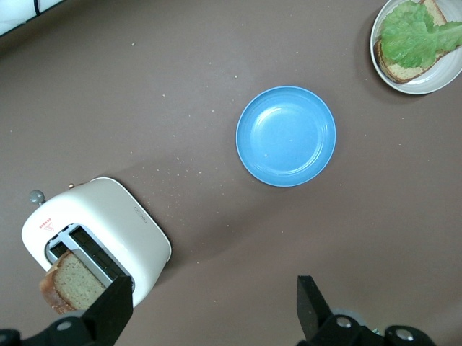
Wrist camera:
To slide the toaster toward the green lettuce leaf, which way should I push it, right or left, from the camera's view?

Right.

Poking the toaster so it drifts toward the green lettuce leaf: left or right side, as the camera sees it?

Left.

